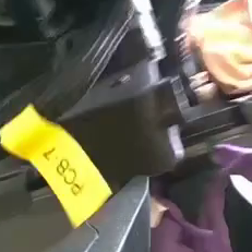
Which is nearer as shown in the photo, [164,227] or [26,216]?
[164,227]

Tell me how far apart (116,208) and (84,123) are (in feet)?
0.173

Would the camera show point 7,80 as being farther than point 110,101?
Yes

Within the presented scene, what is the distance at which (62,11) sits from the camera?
0.173 metres

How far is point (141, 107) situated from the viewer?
124mm

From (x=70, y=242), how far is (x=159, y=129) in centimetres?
6.9

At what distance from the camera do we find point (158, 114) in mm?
125

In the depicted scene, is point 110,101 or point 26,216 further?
point 26,216

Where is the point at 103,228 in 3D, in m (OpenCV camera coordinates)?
(-0.004, 0.020, 0.071)

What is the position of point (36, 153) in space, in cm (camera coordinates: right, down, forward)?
(-3.0, 0.9, 12.4)

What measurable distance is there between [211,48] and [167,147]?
0.955 feet

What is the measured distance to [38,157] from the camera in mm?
124

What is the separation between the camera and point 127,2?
152 mm

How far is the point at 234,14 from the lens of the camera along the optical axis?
44.1 centimetres

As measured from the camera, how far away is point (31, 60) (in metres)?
0.317

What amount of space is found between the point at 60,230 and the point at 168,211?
11.2 cm

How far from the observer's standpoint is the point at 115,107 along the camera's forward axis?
124 mm
